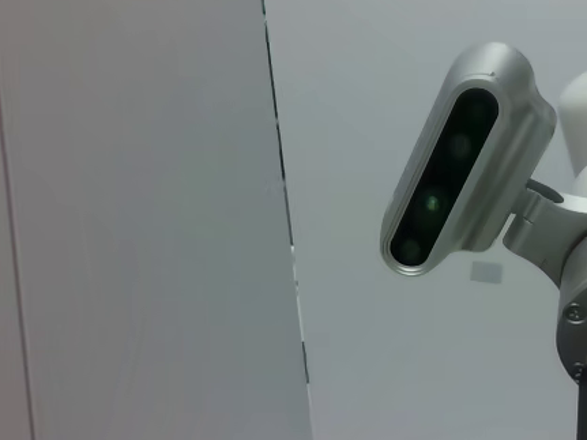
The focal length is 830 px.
Q: I need to know: is the spot at column 71, row 117 nearer the camera than the spot at column 274, row 96 is?
[A] No
[B] Yes
A: B
Q: Do you think the spot at column 222, row 130 or the spot at column 0, row 100 is closer to the camera?
[A] the spot at column 222, row 130
[B] the spot at column 0, row 100
A: B
Q: Camera-to-spot at column 550, row 432 range?
[A] 39.8 centimetres
[B] 9.7 centimetres
[C] 19.6 centimetres
[D] 80.5 centimetres
A: D
Q: Roughly how far is the spot at column 550, row 432 from the spot at column 222, row 130 in the actual scene?
[A] 83.8 centimetres
[B] 11.6 centimetres
[C] 22.5 centimetres
[D] 43.4 centimetres
A: D
Q: How far is the spot at column 94, row 25 located from the spot at column 71, row 117?
[A] 8.5 centimetres
[B] 3.9 centimetres
A: A
Q: Could you work out the distance between the spot at column 206, row 308 and the spot at column 274, row 96?
[A] 27.8 centimetres
[B] 15.5 centimetres
A: A
Q: Find the depth of the spot at column 206, row 308.
[A] 74.2 centimetres
[B] 37.7 centimetres
A: A
Q: Depth reading at the spot at column 94, row 25?
[A] 37.3 centimetres
[B] 64.8 centimetres
[C] 21.5 centimetres
A: B
